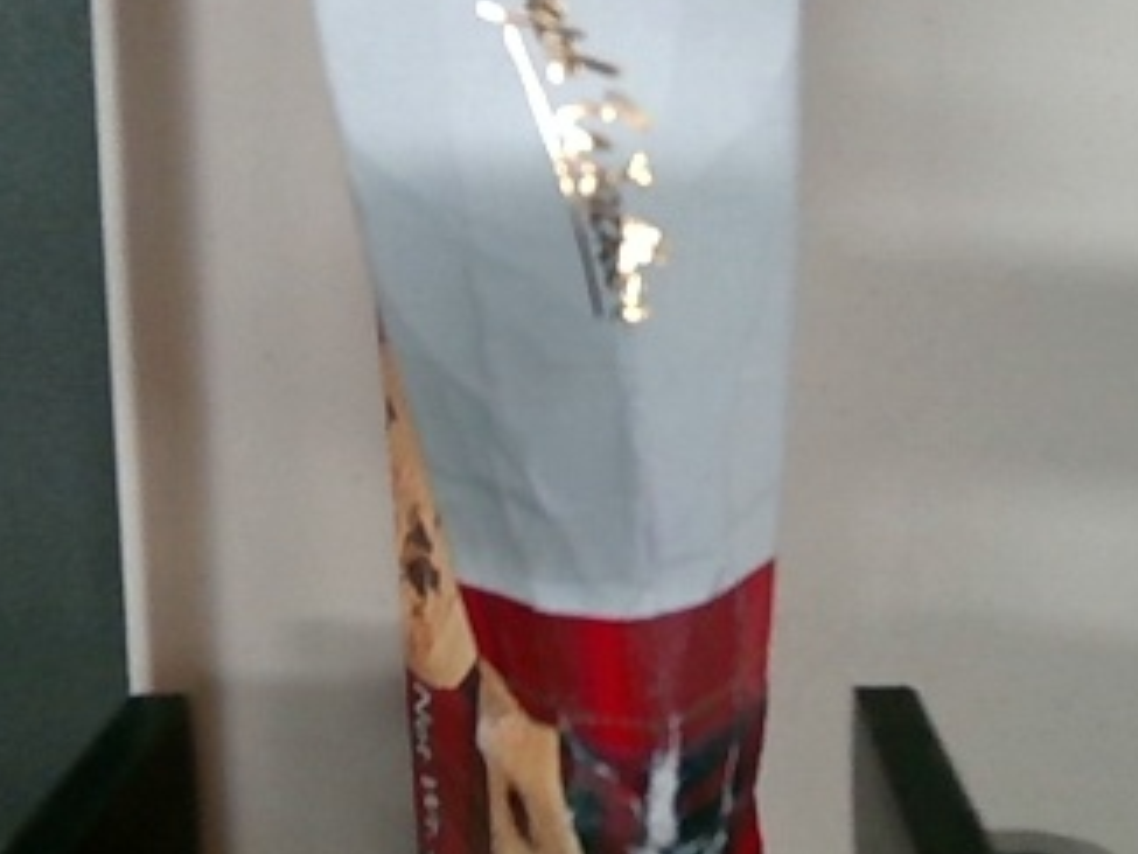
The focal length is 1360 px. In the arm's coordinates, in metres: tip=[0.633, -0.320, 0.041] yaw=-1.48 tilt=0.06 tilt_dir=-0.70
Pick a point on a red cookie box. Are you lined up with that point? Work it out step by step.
Red cookie box: at (530, 299)
Where the gripper would land: (511, 715)
Offset right in the image ≈ 0.004 m
Offset up in the image ≈ 0.059 m
Image right, in the arm's axes = (cos(yaw), sin(yaw)) = (cos(-1.48), sin(-1.48)) = (0.091, -0.996)
Image up, in the arm's axes = (-sin(yaw), cos(yaw)) = (0.996, 0.091)
Move = offset right · image right + offset up · image up = 0.004 · (0.091, -0.996) + 0.059 · (0.996, 0.091) = (0.059, 0.001) m
Target = tip + move = (0.633, -0.320) + (0.059, 0.001) = (0.692, -0.319) m
Length of the move = √(0.059² + 0.001²) = 0.059 m
Lined up (within 0.02 m)? 0.059 ≥ 0.02, so no
